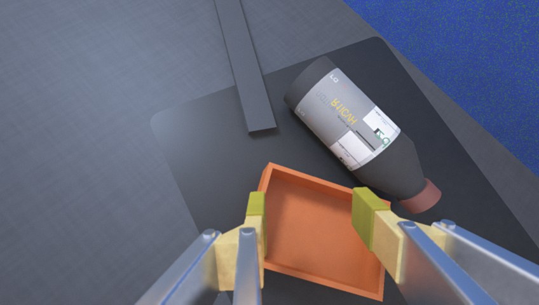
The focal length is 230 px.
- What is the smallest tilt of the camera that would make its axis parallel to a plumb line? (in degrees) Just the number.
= 21
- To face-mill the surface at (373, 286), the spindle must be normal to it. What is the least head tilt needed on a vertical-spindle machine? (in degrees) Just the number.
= 90
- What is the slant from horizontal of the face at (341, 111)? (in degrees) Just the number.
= 32
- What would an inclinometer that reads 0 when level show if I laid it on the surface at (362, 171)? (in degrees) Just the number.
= 81
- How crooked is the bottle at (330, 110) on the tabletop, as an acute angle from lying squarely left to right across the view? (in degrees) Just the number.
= 47
